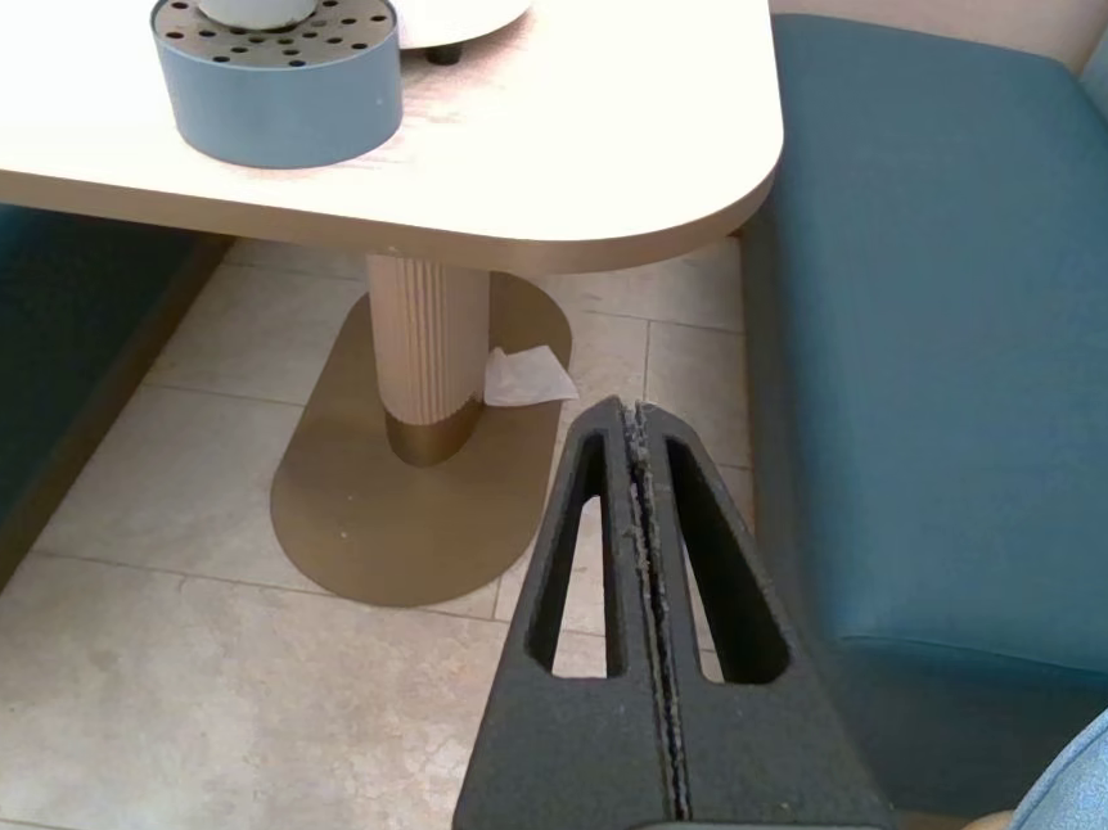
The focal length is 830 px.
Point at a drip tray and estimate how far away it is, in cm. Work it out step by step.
Pixel: (280, 80)
Edge pixels: (166, 84), (401, 84)
Apparent size = 401 - 166 = 235 px
Physical size: about 11.3 cm
Distance from the camera = focal length * physical size / apparent size = 830 * 11.3 / 235 = 39.9 cm
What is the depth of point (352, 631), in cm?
106.7
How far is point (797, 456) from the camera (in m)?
0.792
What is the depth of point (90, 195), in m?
0.398
